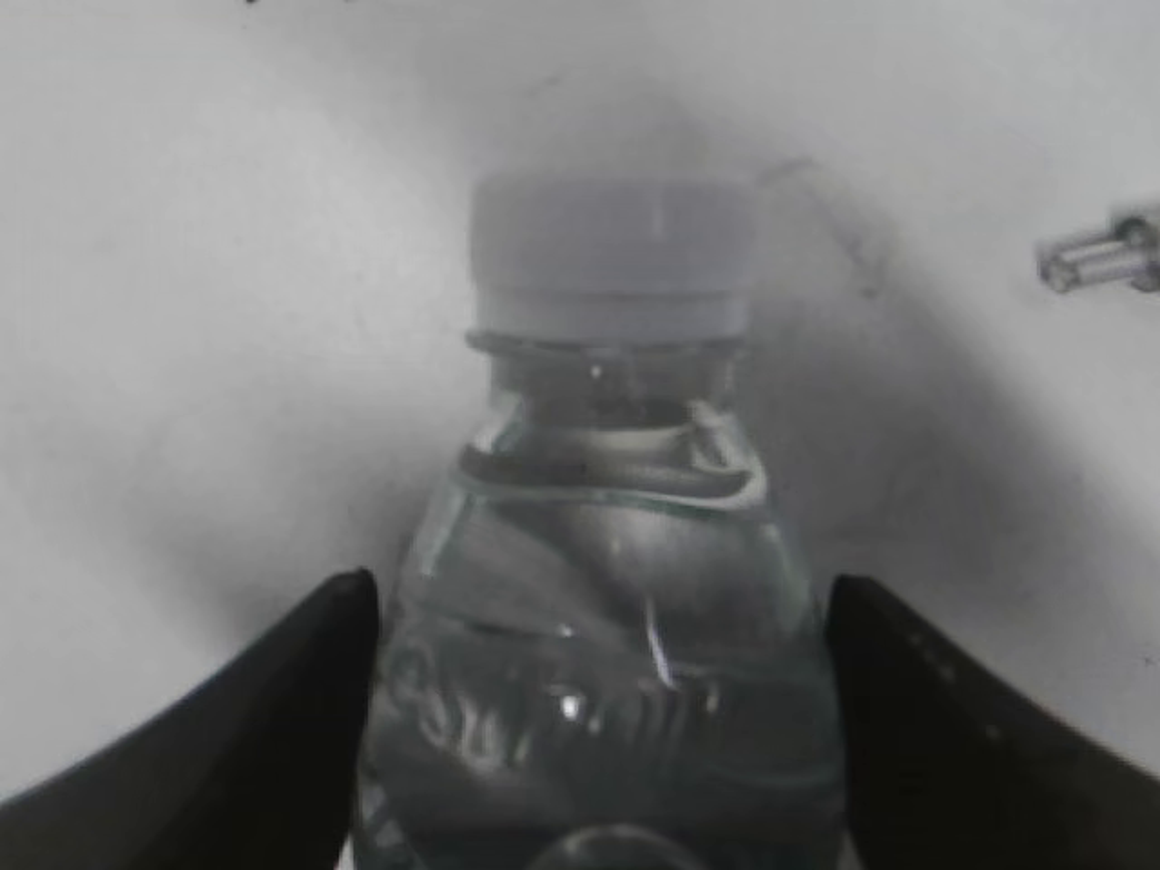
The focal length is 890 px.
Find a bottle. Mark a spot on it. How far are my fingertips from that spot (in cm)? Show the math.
Where the fingertips would meet: pixel (600, 663), depth ≈ 12.0 cm
Bottle: pixel (602, 657), depth ≈ 10.1 cm
Ahead = object depth - fingertip depth = 10.1 - 12.0 = -1.9 cm
Right of the fingertips ≈ 0.0 cm
Down from the fingertips ≈ -0.6 cm
Total distance = sqrt(ahead^2 + right^2 + down^2) = sqrt((-1.9)^2 + 0.0^2 + (-0.6)^2) = 2.0 cm
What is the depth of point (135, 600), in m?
0.146
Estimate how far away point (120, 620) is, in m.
0.146
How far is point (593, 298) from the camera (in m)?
0.127
